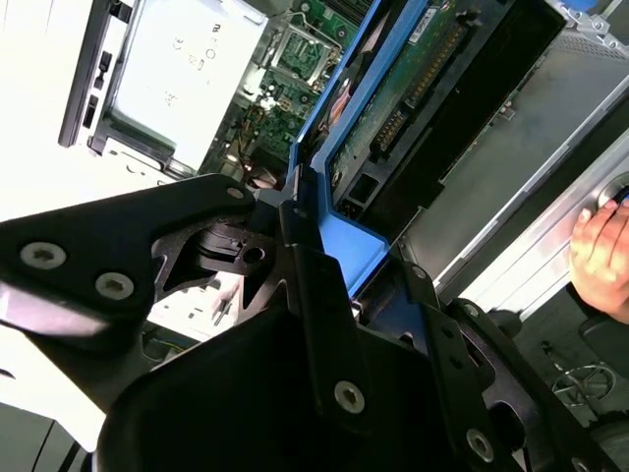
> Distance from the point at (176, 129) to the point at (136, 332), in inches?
Around 10.3 in.
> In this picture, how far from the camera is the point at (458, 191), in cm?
Around 43.0 cm.
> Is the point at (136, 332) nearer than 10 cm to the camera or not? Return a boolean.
True
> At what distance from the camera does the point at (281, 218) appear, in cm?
Around 11.3 cm.
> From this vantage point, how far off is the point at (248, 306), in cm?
Around 10.8 cm.
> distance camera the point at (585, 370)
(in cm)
Around 167.7 cm.
